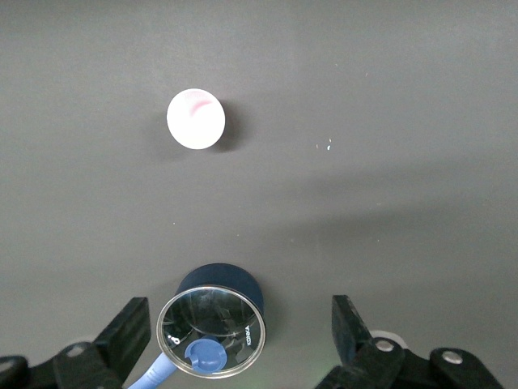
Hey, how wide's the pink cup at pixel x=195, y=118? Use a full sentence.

The span of the pink cup at pixel x=195, y=118 from edge to edge is 3 inches.

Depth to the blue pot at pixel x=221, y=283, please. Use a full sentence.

The distance between the lens and the blue pot at pixel x=221, y=283 is 19 inches.

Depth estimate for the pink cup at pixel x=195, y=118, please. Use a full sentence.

The pink cup at pixel x=195, y=118 sits 19 inches from the camera.

